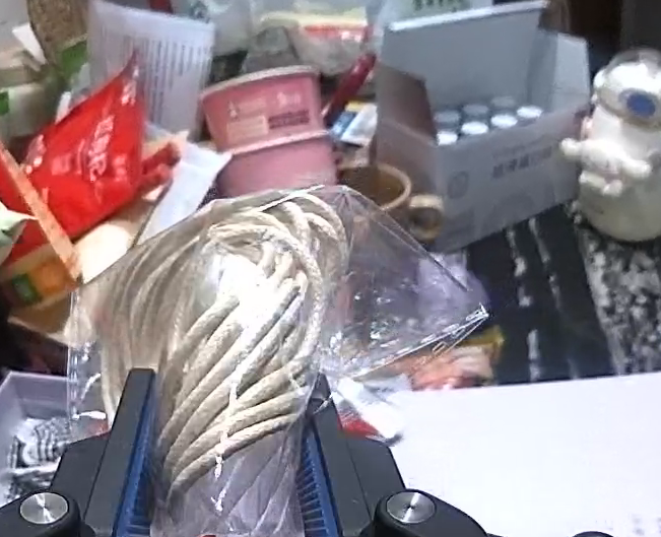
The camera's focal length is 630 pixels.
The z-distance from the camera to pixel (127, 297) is 127 mm.
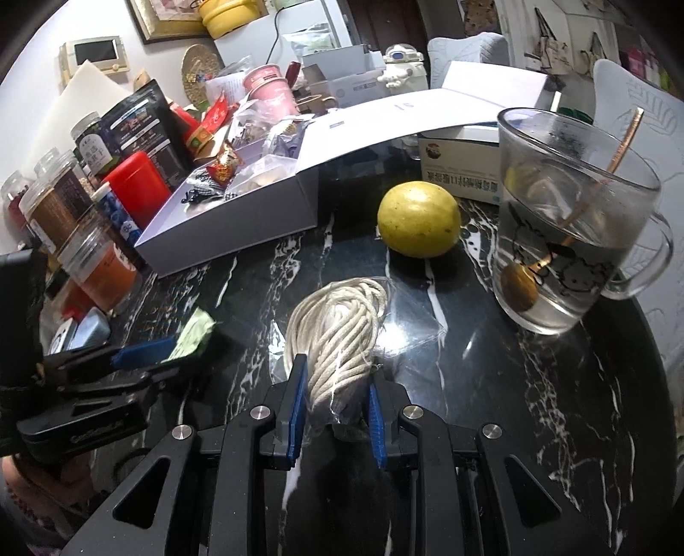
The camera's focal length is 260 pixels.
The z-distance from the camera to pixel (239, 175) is 283 mm.
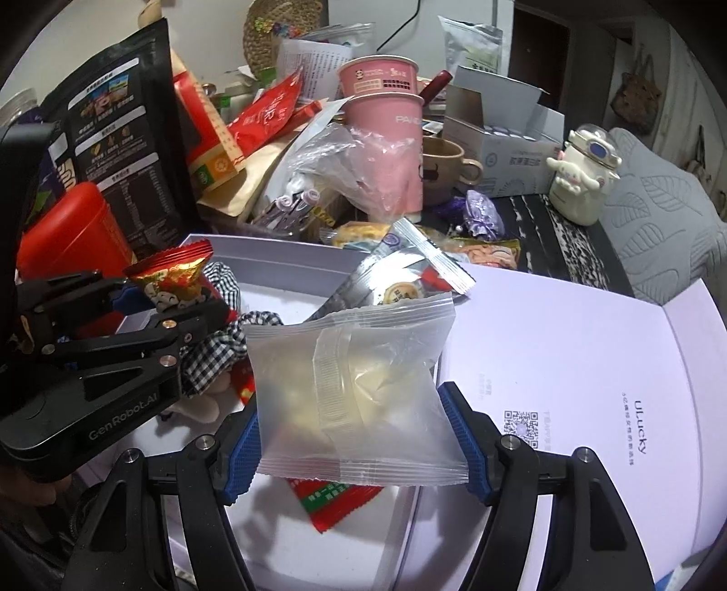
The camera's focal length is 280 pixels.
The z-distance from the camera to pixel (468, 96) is 250 mm.
